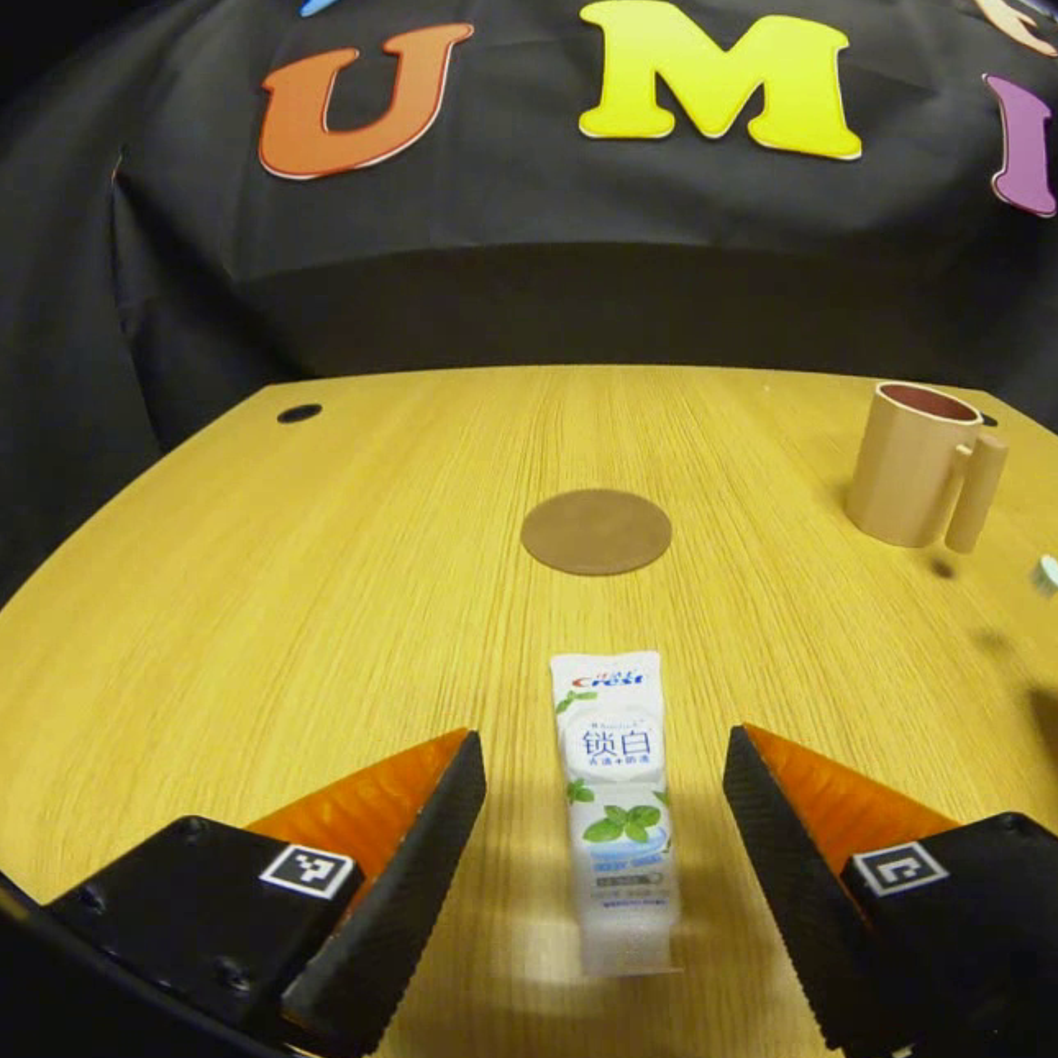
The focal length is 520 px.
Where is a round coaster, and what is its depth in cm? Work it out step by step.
Pixel: (596, 533)
Opposite edges: (520, 533), (671, 533)
Size in the image = 671 - 520 = 151 px
Real size ≈ 9.0 cm
Distance = focal length · real size / size in the image = 520 · 9.0 / 151 = 31.0 cm
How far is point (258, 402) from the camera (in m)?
0.55
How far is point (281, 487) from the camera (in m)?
0.36
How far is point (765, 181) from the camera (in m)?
0.45
